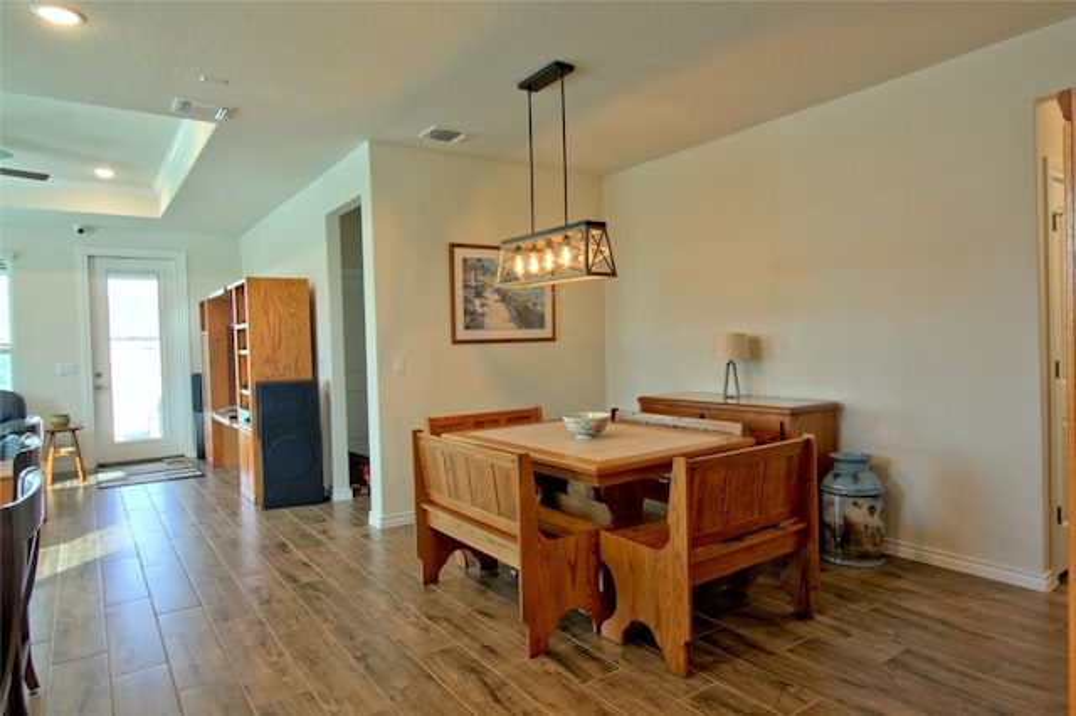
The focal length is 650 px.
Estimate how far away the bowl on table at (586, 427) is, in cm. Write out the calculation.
Edges: (562, 418), (610, 418)
True size ≈ 23.8 cm
Apparent size = 610 − 562 = 48 px
Depth = focal length × true size ÷ apparent size = 650 × 23.8 ÷ 48 = 322.3 cm
